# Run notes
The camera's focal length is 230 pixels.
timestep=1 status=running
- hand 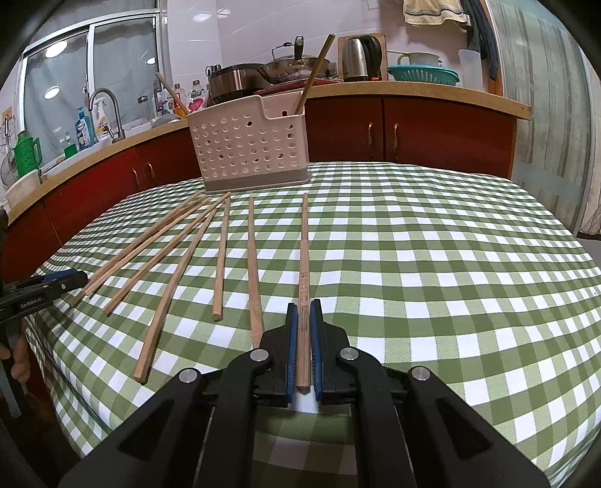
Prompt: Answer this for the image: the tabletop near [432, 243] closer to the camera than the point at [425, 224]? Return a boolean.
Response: True

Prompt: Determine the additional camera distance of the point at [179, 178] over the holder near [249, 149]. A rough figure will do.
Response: Roughly 49 centimetres.

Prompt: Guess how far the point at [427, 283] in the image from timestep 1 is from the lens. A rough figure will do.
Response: Roughly 14 centimetres.

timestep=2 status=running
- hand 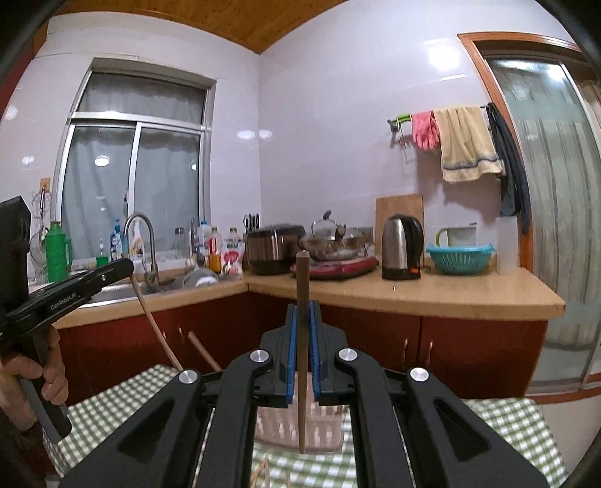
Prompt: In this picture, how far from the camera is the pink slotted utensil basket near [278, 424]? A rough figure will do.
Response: Roughly 29 centimetres.

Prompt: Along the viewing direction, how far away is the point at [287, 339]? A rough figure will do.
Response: Roughly 9 centimetres.

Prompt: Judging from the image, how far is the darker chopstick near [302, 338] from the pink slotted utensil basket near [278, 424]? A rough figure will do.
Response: Roughly 29 centimetres.

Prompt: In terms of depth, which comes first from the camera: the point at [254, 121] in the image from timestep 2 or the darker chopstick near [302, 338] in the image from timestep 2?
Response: The darker chopstick near [302, 338] in the image from timestep 2.

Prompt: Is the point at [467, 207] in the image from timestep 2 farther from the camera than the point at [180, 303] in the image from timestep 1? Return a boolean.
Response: True

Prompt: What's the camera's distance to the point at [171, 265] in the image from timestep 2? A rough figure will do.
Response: Roughly 124 centimetres.

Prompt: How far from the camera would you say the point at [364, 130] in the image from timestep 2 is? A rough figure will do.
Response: Roughly 116 centimetres.

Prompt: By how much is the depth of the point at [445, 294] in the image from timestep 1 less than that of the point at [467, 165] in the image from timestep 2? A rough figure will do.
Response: 64 centimetres.

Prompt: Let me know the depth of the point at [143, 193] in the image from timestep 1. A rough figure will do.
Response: Roughly 51 centimetres.

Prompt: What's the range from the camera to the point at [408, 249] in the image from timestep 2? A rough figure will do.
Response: Roughly 74 centimetres.

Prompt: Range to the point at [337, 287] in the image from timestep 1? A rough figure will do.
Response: Roughly 15 centimetres.

